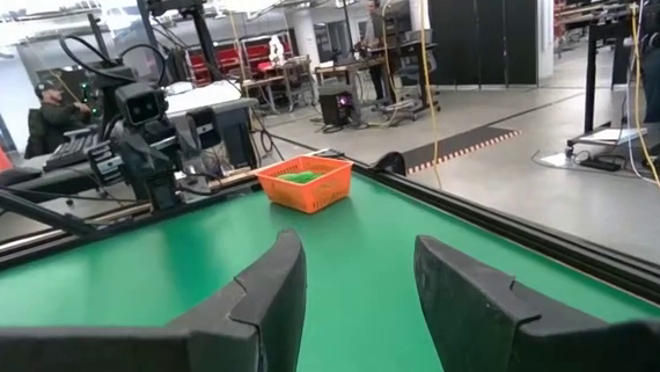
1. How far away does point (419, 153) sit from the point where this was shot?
3651 millimetres
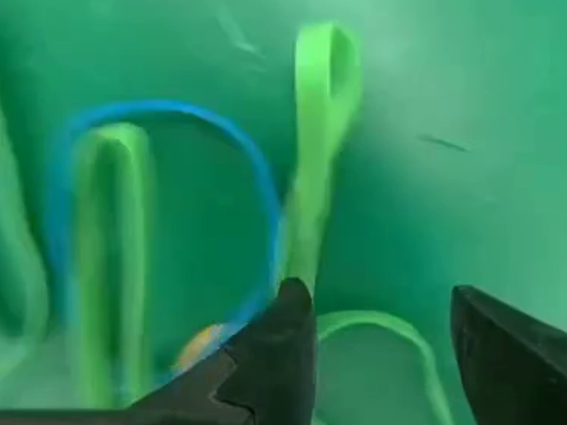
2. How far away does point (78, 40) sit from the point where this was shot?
110 millimetres
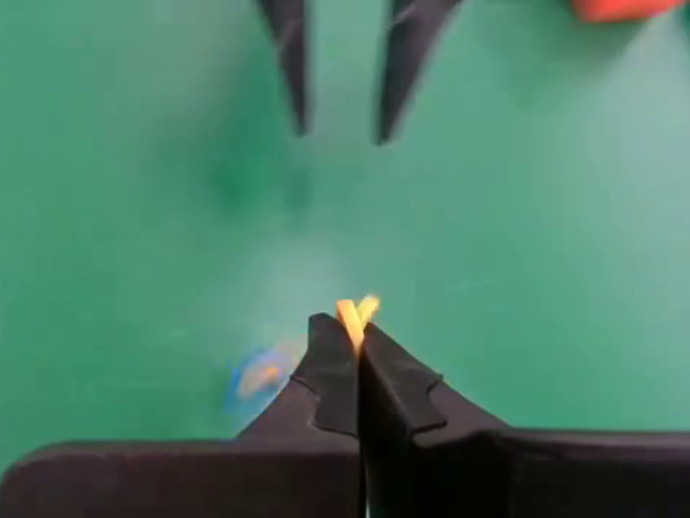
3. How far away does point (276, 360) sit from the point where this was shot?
234 millimetres
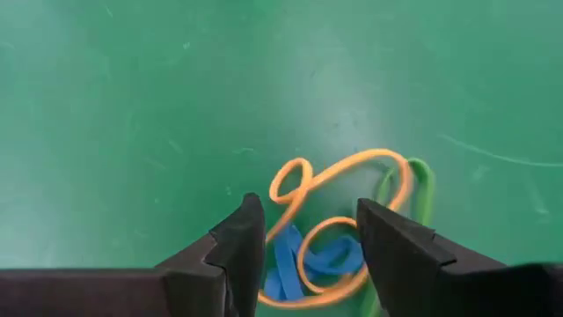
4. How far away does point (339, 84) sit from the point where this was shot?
133 millimetres
